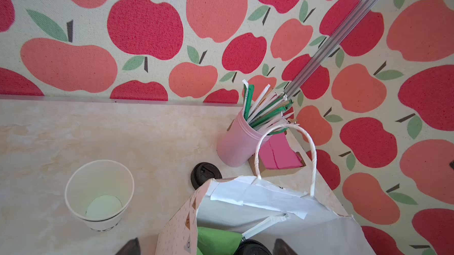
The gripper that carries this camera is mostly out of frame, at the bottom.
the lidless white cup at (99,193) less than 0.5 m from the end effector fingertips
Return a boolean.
true
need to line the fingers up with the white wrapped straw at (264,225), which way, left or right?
right
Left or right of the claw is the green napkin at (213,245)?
right
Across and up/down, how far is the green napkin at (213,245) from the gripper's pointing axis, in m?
right by 0.012 m; down by 0.157 m
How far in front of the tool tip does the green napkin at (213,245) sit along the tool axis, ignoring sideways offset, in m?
roughly 0.112 m
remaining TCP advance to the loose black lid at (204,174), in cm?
roughly 32.1 cm
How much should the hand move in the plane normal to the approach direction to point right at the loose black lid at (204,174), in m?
left by 0.004 m; down by 0.177 m
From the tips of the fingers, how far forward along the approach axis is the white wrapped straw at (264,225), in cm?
roughly 13.0 cm
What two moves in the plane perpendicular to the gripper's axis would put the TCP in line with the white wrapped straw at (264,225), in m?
right by 0.092 m; down by 0.136 m
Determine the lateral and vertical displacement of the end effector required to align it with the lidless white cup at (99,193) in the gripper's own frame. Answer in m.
left by 0.205 m; down by 0.130 m
